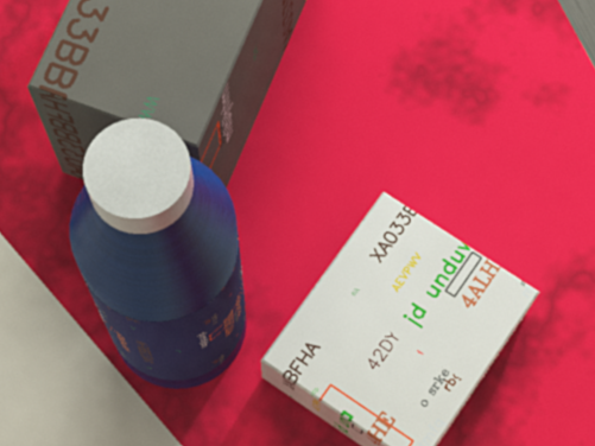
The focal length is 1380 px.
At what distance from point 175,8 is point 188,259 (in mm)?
119

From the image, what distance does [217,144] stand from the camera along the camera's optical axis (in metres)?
0.504

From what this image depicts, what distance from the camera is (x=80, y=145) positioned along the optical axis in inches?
20.31

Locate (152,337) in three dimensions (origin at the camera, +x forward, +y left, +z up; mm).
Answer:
(454, 48, -38)

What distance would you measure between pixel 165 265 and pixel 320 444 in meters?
0.143

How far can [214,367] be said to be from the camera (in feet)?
1.681

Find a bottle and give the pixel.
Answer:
[160, 254]

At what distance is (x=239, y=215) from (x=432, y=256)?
0.273 ft

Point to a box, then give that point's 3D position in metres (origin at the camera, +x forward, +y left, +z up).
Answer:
[397,335], at (0.505, -0.037, -0.041)

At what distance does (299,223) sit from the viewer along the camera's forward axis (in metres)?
0.550

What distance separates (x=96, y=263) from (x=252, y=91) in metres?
0.143

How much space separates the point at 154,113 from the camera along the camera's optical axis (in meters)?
0.475

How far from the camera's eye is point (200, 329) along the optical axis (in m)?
0.456

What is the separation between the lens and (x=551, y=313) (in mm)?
538

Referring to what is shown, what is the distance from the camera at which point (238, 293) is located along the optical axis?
1.545 feet

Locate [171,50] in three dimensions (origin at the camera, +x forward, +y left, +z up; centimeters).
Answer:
(48.3, 4.4, 6.1)
